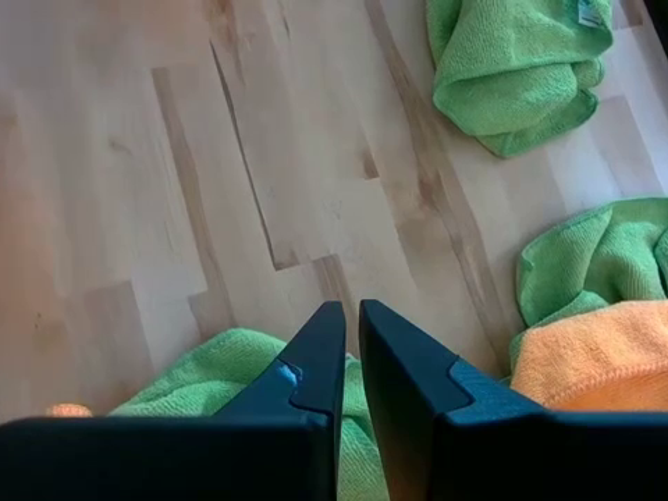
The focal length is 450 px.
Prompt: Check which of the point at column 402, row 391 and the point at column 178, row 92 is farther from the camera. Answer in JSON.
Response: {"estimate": "point at column 178, row 92"}

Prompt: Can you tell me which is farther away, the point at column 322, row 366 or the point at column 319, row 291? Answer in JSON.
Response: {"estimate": "point at column 319, row 291"}

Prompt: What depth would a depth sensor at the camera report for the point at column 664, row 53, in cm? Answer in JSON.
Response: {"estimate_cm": 38}

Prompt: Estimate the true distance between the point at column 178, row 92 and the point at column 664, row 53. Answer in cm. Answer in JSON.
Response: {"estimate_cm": 39}

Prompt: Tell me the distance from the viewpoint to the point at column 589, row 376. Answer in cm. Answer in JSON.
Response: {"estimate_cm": 25}

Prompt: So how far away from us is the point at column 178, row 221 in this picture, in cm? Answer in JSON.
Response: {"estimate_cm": 29}

